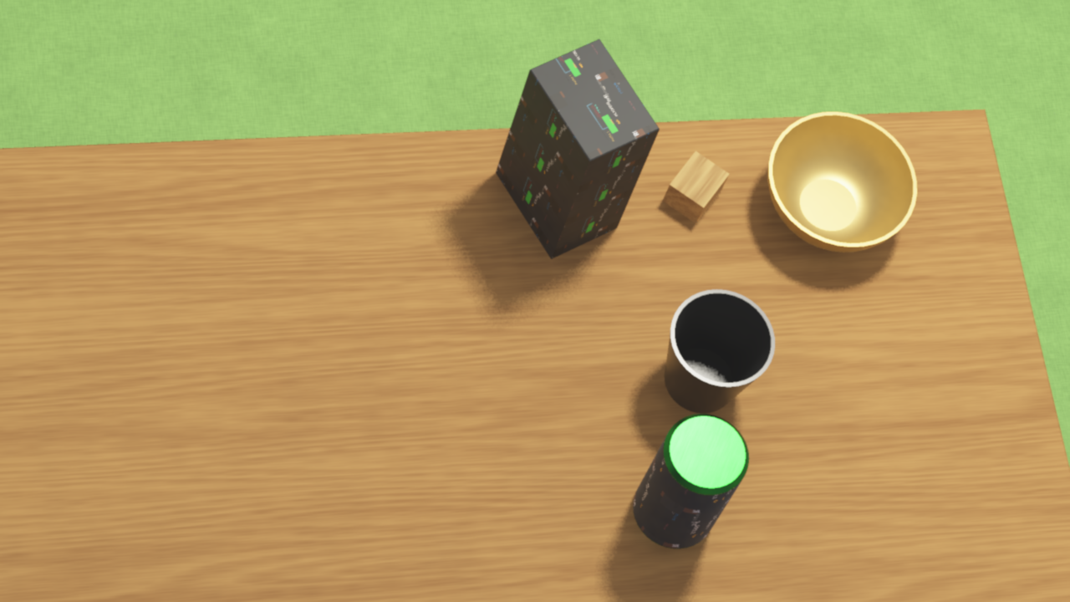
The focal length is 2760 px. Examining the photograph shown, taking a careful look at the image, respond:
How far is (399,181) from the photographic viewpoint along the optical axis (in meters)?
2.266

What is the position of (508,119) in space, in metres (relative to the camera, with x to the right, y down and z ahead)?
(-0.031, -0.211, 3.224)

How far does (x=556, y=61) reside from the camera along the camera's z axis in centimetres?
214.3

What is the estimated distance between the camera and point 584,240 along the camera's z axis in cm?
226.3

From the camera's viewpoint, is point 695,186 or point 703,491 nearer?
point 703,491

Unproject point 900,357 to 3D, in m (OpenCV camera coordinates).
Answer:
(0.301, 0.046, 2.275)

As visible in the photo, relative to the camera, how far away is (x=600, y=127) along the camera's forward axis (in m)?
2.123

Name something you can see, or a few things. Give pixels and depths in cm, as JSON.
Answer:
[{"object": "bowl", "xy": [841, 181], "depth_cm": 233.4}, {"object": "cup", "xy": [716, 349], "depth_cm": 223.8}]

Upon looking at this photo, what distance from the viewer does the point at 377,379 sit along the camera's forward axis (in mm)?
2185

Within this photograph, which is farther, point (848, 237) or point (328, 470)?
point (848, 237)

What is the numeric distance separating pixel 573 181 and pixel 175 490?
389mm

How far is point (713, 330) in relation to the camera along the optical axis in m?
2.221

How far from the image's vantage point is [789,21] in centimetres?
335.2

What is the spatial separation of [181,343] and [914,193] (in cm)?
61.5

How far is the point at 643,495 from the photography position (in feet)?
7.005

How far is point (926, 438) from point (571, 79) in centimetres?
42.0

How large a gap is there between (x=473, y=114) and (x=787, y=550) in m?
1.149

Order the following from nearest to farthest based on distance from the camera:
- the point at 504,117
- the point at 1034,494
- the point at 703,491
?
the point at 703,491
the point at 1034,494
the point at 504,117
